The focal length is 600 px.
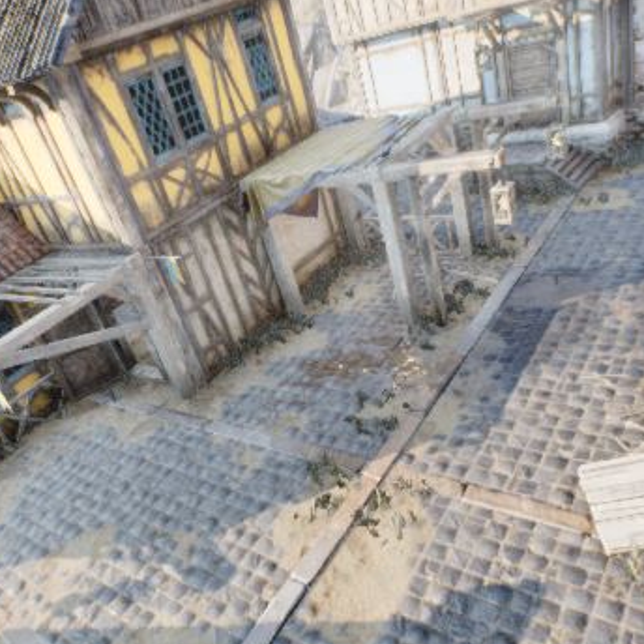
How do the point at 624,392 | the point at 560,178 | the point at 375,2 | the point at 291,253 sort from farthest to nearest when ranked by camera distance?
1. the point at 375,2
2. the point at 560,178
3. the point at 291,253
4. the point at 624,392

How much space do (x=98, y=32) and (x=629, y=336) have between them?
355 inches

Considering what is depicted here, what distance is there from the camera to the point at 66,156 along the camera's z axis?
30.8 ft

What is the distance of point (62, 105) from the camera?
8.73m

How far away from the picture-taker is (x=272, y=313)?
12.7 m

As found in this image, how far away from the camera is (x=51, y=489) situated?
31.6 feet

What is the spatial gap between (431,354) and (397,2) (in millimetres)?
12069

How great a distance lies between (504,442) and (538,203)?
804cm

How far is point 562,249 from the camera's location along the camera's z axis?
12.3m

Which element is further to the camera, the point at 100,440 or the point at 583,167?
the point at 583,167

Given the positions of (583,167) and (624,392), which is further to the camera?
(583,167)

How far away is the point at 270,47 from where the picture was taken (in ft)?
39.5

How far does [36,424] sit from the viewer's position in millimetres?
11614

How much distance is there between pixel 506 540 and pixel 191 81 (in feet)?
28.7

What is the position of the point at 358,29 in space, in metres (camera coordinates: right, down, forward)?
(1.01, -8.84, 18.67)

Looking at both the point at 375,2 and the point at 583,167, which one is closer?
the point at 583,167

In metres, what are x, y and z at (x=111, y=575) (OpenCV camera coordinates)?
(-2.83, 3.39, 7.65)

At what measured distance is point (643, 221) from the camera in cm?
1239

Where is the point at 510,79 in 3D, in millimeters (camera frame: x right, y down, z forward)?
(4661, -6085, 15847)

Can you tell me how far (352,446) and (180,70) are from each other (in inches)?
273

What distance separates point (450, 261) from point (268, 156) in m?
4.42

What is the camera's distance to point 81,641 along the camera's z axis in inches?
270

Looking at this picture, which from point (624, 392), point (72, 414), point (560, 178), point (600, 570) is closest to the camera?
point (600, 570)
